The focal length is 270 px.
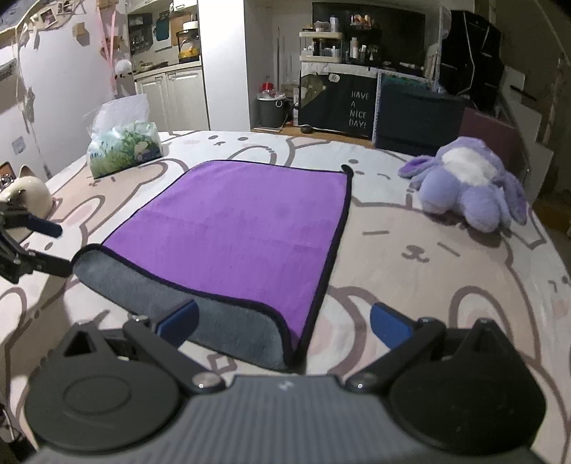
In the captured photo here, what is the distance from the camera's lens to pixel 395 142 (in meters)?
1.037

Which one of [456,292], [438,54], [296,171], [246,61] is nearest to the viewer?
[456,292]

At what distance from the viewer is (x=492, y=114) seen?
1292mm

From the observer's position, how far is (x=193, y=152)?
1.761 feet

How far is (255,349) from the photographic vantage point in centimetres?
19.9

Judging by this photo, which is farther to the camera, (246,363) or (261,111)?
(261,111)

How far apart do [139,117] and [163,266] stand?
1.378 feet

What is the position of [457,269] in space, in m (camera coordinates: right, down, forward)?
(0.206, 0.033, 0.270)

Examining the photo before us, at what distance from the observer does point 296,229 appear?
1.062 ft

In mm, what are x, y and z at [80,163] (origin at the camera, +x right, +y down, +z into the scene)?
(-595, -229, 575)

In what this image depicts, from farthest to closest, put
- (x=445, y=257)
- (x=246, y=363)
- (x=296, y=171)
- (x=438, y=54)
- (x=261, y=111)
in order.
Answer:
1. (x=261, y=111)
2. (x=438, y=54)
3. (x=296, y=171)
4. (x=445, y=257)
5. (x=246, y=363)

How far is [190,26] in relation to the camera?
1.662 m

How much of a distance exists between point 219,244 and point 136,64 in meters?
3.608

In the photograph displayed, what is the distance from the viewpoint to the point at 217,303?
23.1cm

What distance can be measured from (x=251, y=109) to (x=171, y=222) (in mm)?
2046

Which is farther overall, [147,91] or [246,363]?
[147,91]

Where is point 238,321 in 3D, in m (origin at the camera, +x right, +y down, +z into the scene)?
(-0.039, 0.066, 0.213)

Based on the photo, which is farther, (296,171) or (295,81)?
(295,81)

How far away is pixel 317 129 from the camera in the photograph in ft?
6.733

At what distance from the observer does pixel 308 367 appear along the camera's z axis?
0.198 m

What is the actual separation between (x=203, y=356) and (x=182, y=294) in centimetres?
6.7

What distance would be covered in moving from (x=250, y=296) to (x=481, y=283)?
0.875 feet

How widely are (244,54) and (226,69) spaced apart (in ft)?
0.697
